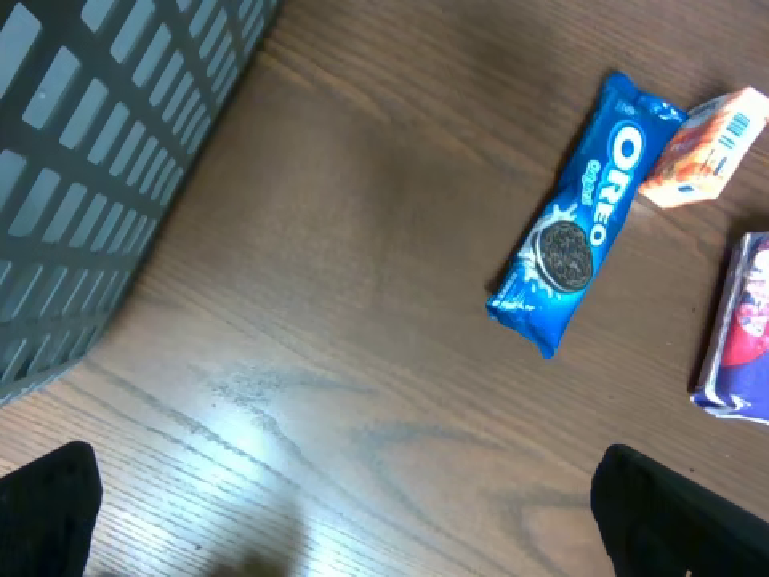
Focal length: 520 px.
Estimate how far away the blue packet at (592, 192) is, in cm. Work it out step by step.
Real size: about 19.2 cm
Endpoints: (516, 330), (648, 93)
Apparent size = sqrt((648 - 516)^2 + (330 - 93)^2) = 271 px
Distance from the camera = focal length * real size / apparent size = 520 * 19.2 / 271 = 36.8 cm
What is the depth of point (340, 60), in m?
0.377
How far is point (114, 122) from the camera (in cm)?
21.0
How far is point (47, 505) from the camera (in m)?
0.084
